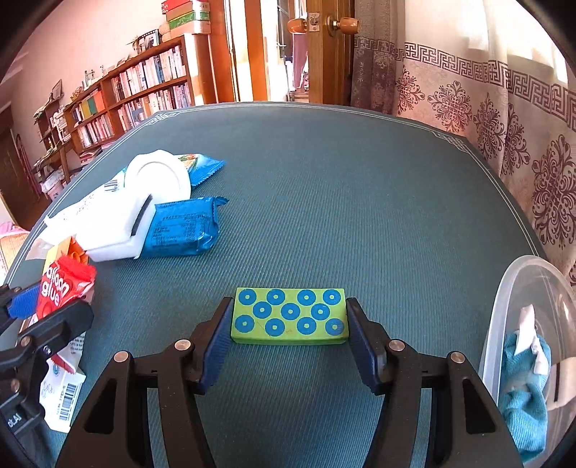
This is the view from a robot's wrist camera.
Question: How far is the spot at x=125, y=233 from me, looking through this camera? Report lengths in m.
Answer: 0.108

Question: I'd like the distance from the camera to the spot at x=233, y=118. Report lengths in m.
Answer: 0.338

Question: As seen in the photo, which lies farther from the camera: the spot at x=135, y=196 or the spot at x=296, y=217?
Answer: spot at x=296, y=217

Question: For this image, determine the depth of the spot at x=149, y=383. Report lengths in m.
Answer: 0.060

Question: From the camera, how far is the spot at x=396, y=324? Report lengths in m.
Answer: 0.117

Question: How far off is the spot at x=149, y=383 from the spot at x=135, y=196? Report lengths in m.
Answer: 0.112

Question: the depth at the spot at x=472, y=192? Report lengths in m.
Answer: 0.206

Question: The spot at x=396, y=324 and the spot at x=233, y=118: distance? Report lengths in m.
Answer: 0.385

